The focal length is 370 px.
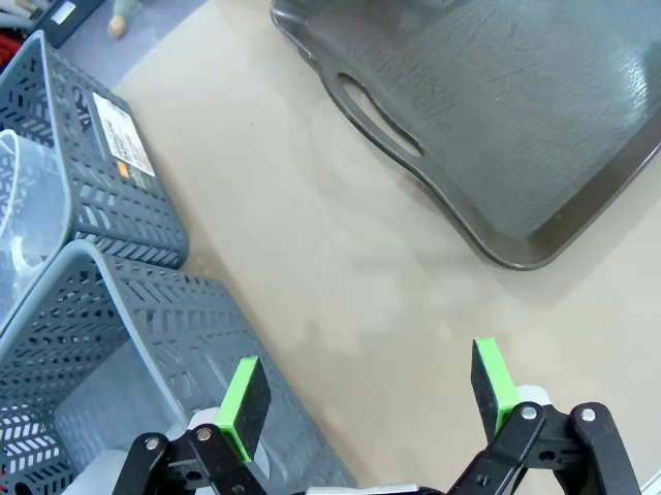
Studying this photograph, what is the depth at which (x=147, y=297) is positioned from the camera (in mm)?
164

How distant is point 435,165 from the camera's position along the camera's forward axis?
23.5 centimetres

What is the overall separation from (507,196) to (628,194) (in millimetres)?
101

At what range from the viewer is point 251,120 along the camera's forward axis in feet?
0.919

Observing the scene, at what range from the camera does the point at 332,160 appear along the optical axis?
0.261 meters

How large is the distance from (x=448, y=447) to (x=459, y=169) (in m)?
0.188

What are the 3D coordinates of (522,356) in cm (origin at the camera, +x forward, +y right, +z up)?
(21.9, 12.4, -6.8)

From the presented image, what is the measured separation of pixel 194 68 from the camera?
0.301 metres

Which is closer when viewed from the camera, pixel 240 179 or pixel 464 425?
pixel 464 425

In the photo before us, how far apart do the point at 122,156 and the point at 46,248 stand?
0.303ft

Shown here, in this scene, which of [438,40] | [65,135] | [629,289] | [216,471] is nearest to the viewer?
[216,471]

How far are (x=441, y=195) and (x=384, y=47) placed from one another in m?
0.132

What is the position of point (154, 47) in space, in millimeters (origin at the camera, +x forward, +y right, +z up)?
(319, -186, 215)

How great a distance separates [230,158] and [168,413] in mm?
212

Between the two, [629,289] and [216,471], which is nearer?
[216,471]

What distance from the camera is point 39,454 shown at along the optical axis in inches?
10.29

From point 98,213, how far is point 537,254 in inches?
9.96

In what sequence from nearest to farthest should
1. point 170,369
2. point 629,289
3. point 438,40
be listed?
1. point 170,369
2. point 629,289
3. point 438,40

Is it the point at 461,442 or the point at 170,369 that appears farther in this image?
the point at 461,442

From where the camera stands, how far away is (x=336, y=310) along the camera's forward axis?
0.251m

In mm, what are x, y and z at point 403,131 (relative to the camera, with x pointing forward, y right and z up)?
(246, 49, 84)

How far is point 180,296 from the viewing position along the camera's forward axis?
0.198 m

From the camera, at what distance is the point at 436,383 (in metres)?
0.231
